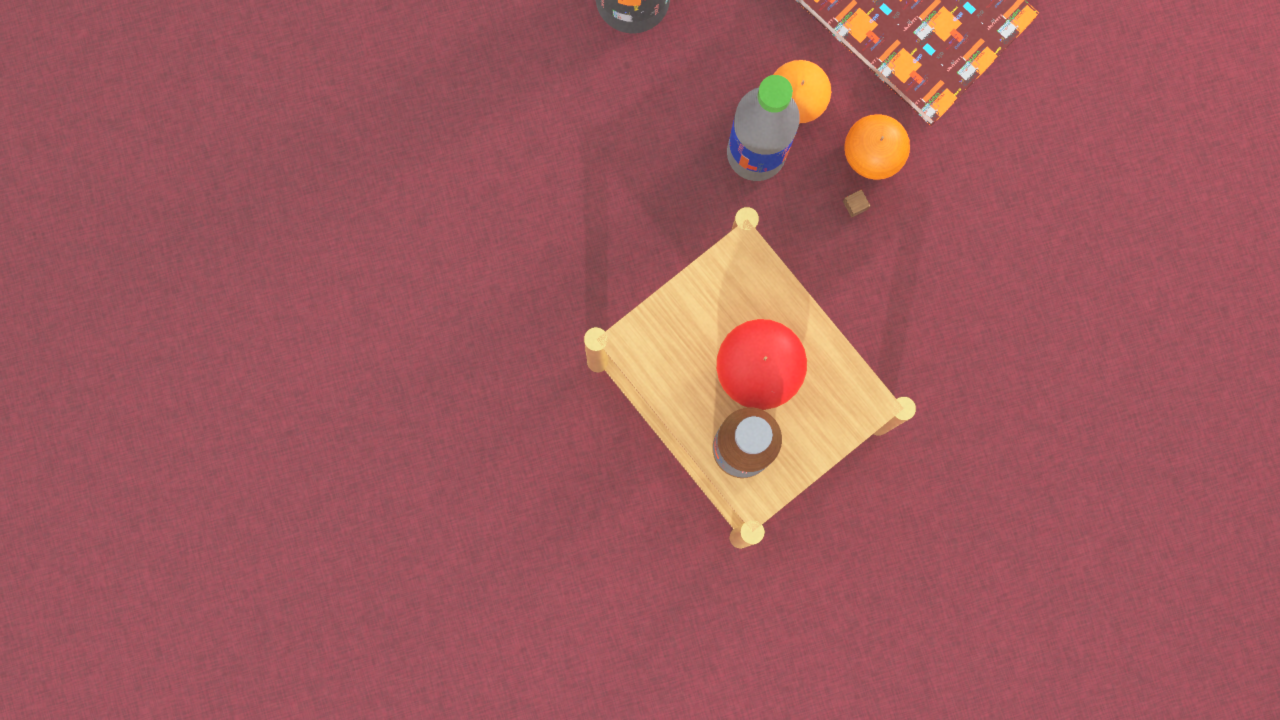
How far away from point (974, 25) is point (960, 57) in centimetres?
3.6

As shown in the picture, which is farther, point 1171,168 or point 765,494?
point 1171,168

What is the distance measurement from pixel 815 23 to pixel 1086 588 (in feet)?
2.053

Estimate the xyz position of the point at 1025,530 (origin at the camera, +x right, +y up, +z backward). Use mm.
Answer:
(379, -168, -1853)

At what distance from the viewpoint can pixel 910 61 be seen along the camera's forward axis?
189.0 centimetres

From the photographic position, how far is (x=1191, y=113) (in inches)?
75.05

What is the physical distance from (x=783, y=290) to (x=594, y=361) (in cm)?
19.8

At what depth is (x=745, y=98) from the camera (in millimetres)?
1750

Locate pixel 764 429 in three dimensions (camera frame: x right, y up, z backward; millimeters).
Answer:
(102, -57, -1546)

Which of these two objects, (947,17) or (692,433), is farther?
(947,17)

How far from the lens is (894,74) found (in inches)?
74.35

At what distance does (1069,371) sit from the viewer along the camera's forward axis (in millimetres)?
1873

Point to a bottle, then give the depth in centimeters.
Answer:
(763, 129), 172.8 centimeters

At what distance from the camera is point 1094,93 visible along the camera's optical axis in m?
1.908

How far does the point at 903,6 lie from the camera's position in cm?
189.7

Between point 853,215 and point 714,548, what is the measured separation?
1.178 ft

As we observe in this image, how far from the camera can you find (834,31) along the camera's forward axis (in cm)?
190.4

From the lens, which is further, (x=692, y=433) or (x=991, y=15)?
(x=991, y=15)
